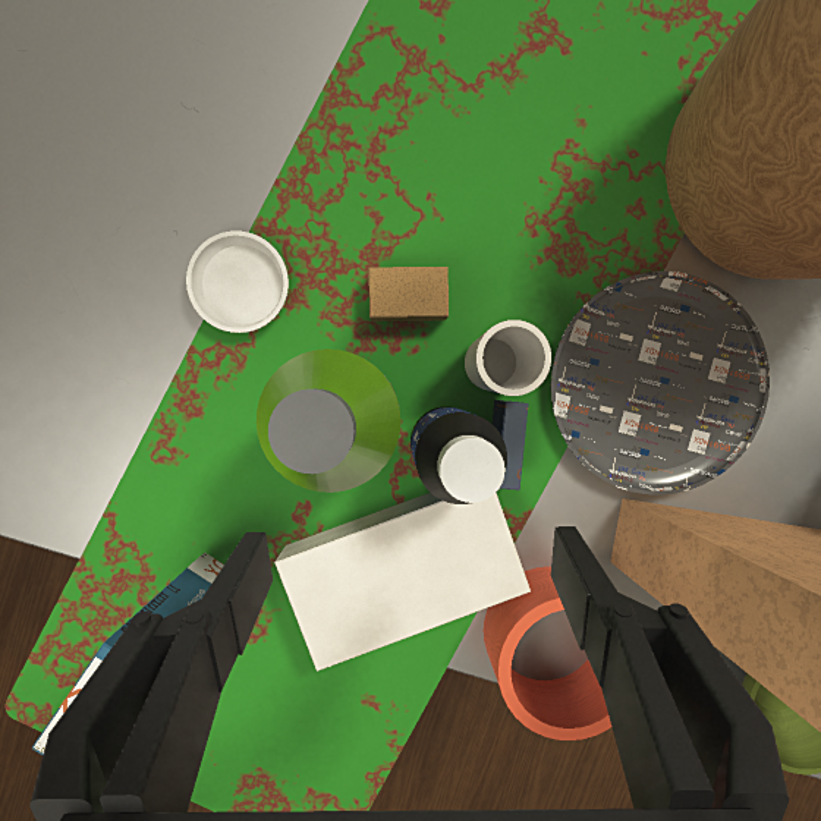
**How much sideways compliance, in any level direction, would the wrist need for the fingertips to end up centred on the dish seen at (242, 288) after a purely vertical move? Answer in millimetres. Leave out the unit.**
166

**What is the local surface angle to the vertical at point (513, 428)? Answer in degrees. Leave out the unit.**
90

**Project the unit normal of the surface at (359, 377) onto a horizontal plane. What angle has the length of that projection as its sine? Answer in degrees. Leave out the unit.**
58

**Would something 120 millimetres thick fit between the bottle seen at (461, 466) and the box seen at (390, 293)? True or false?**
false

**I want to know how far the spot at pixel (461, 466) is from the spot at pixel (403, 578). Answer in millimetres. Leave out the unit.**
116

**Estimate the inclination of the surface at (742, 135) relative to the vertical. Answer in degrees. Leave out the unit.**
4

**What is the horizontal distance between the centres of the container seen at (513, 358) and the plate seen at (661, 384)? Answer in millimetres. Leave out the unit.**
114

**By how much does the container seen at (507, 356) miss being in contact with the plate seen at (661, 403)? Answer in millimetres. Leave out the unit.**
19

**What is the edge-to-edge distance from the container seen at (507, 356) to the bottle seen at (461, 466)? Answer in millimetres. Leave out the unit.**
17

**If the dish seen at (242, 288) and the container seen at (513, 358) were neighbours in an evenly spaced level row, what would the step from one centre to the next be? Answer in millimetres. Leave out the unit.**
175

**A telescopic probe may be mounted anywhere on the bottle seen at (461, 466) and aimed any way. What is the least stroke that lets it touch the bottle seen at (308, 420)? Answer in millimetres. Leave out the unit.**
12

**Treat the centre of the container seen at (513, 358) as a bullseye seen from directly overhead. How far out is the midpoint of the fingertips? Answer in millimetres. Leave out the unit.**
100

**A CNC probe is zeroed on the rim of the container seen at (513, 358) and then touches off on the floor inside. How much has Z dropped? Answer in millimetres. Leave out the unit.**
55

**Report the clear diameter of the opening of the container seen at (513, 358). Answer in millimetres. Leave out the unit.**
36

